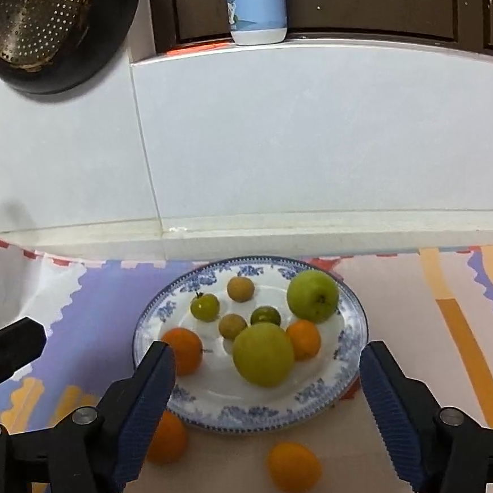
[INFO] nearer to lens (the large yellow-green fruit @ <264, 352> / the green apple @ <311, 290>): large yellow-green fruit
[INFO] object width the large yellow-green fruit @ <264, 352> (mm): 46
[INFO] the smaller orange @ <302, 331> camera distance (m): 0.285
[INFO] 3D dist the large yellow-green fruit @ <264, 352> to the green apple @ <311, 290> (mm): 81
